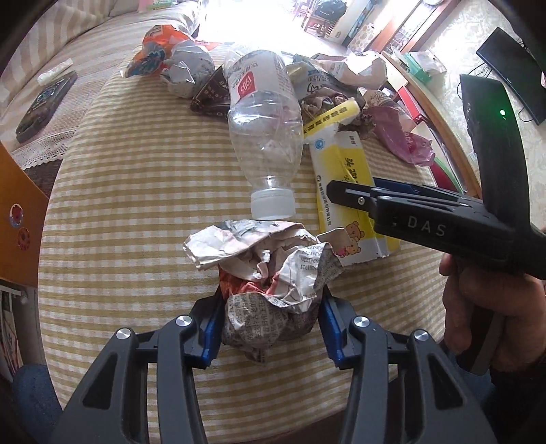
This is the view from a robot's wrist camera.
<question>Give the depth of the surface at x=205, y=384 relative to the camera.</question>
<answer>About 9.6 centimetres from the camera.</answer>
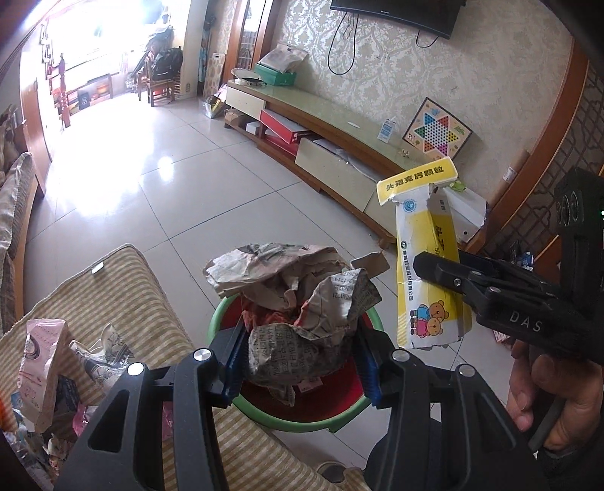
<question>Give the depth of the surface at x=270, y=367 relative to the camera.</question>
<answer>About 8.2 centimetres from the camera.</answer>
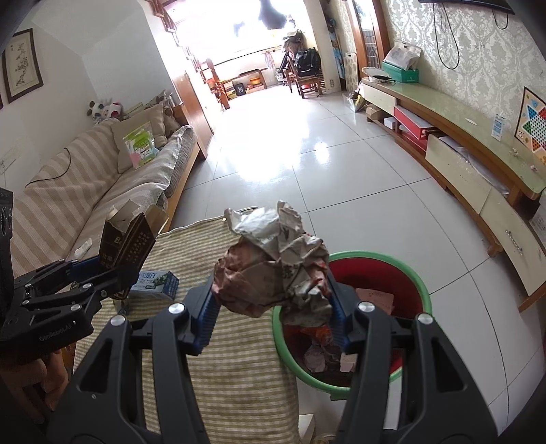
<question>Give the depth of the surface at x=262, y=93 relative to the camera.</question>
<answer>About 347.6 centimetres from the camera.</answer>
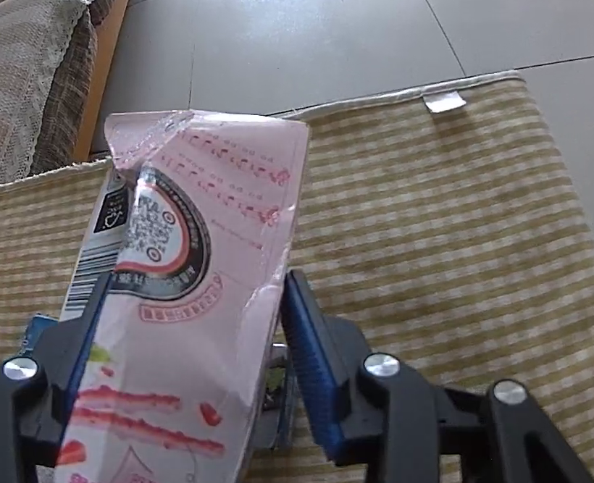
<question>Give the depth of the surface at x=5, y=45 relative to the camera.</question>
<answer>About 54.5 centimetres from the camera.</answer>
